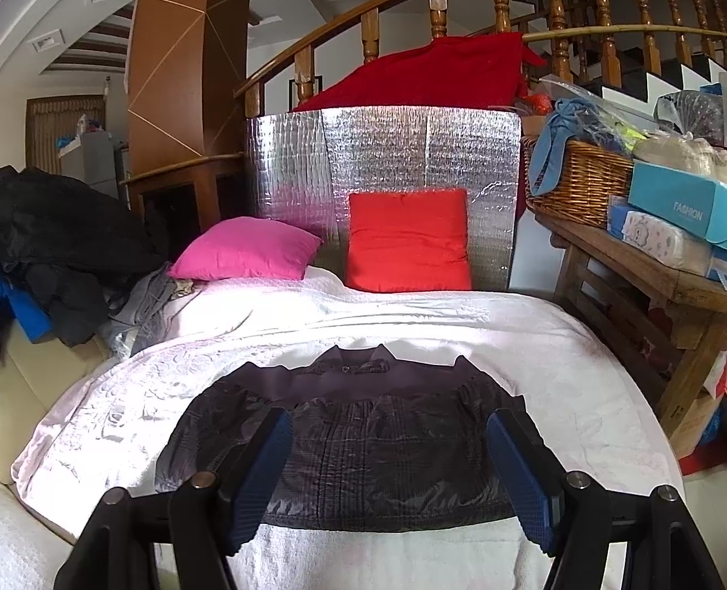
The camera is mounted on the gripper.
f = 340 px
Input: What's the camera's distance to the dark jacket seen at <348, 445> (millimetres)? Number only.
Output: 391
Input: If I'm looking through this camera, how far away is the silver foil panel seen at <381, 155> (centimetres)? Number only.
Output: 116.2
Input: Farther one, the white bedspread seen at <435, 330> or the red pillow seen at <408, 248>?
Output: red pillow
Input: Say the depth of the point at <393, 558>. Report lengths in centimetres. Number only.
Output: 30.5
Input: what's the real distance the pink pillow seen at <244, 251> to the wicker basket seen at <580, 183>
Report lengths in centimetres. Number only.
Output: 90.9
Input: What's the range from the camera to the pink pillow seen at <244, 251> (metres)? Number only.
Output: 0.863
